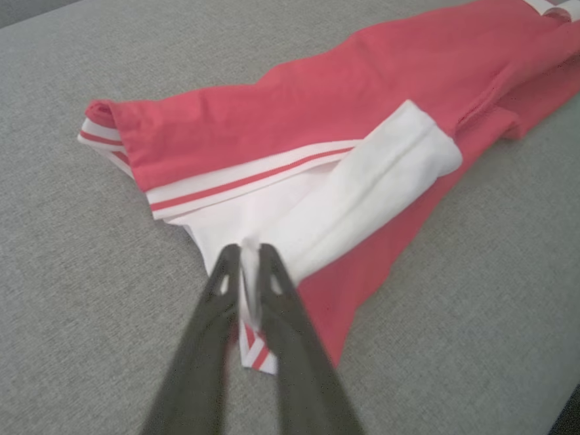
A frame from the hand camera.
* **camera depth of the spot at pixel column 140, row 142:** 14.9 centimetres
* **camera depth of the spot at pixel column 563, row 392:** 19.2 centimetres
* **camera depth of the spot at pixel column 4, row 300:** 13.3 centimetres
* **camera depth of the spot at pixel column 273, row 104:** 18.4 centimetres
* **camera depth of the spot at pixel column 376, row 365:** 16.1 centimetres
* **camera depth of the spot at pixel column 122, row 28:** 24.7 centimetres
* **estimated depth of the spot at pixel column 283, row 35:** 26.1 centimetres
* **real distance the spot at pixel column 283, row 35 to the spot at pixel column 563, row 392:** 30.3 centimetres
